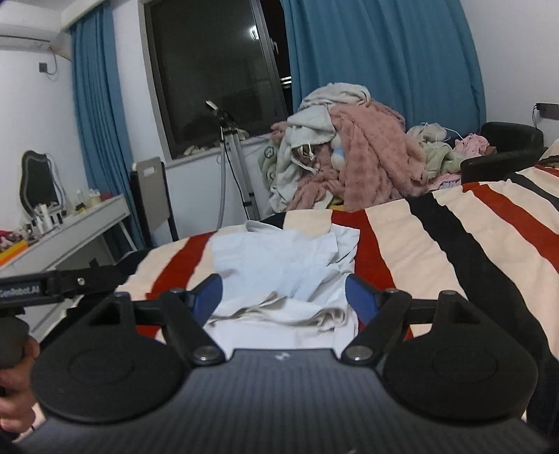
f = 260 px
**What distance is pixel 240,310 from the camera at?
A. 360 mm
B. 132 mm
C. 218 mm**
A

**Is pixel 220,42 located more distant from the camera compared to pixel 313,11?
A. No
B. Yes**
B

**What distance separates pixel 234,267 from the camera?
A. 482 mm
B. 115 mm
C. 236 mm**
A

**How much farther than pixel 358,168 is pixel 99,244 from the camera?
A. 637 mm
B. 347 mm**
A

**How far is pixel 313,11 away from pixel 220,42?
A. 457 mm
B. 709 mm
C. 294 mm
D. 189 mm**
B

